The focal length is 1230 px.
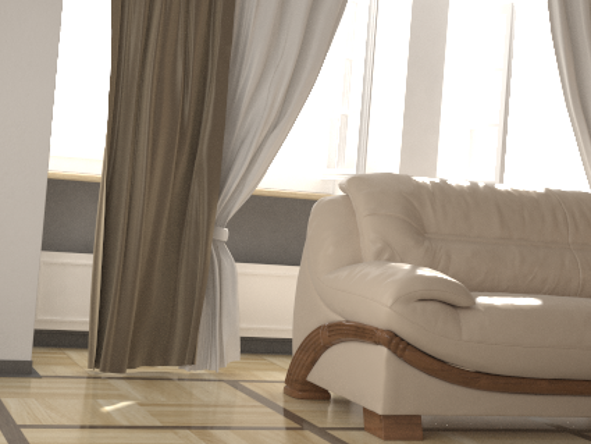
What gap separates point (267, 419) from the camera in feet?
14.1

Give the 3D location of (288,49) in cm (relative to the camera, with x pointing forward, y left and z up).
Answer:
(532, 3, 75)

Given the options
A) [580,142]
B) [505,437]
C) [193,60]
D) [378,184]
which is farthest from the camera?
[580,142]

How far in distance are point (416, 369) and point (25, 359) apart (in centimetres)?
162

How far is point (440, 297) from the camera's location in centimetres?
411

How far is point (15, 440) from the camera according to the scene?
364 centimetres

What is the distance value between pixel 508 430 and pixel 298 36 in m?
1.93

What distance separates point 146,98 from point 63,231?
1.02 m

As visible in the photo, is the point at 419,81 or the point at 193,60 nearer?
the point at 193,60

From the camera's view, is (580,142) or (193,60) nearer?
(193,60)

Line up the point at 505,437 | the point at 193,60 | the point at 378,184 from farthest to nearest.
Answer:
the point at 193,60
the point at 378,184
the point at 505,437

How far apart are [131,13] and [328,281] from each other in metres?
1.42

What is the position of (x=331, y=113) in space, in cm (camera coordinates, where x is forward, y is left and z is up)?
(610, -18, 54)

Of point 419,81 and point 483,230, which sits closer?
point 483,230

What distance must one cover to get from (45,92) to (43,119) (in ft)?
0.34

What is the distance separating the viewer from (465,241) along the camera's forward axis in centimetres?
478

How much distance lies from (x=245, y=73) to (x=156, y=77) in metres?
0.43

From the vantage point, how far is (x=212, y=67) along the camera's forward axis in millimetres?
5224

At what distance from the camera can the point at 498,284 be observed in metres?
4.75

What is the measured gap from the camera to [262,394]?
482 cm

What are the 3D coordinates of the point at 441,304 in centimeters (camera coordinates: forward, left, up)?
(413, -49, -27)

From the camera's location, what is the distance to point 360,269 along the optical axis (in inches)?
173

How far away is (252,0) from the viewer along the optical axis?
5.27 m
